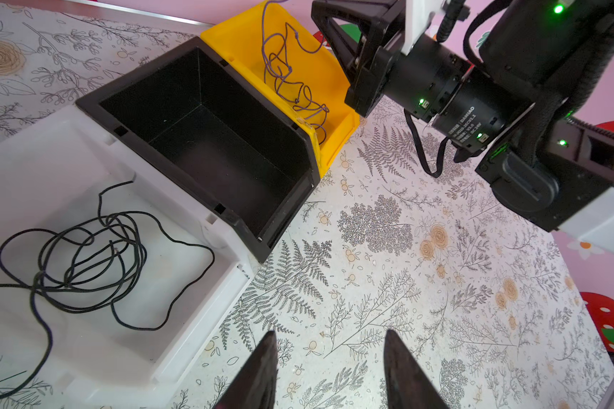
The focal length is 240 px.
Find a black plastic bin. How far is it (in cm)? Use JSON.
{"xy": [182, 109], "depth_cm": 27.1}
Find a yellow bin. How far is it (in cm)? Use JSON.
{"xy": [234, 38], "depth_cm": 26.5}
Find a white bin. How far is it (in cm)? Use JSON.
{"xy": [112, 365], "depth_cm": 16.4}
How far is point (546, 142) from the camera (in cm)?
18.4
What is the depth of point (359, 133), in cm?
40.2
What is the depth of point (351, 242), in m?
0.33
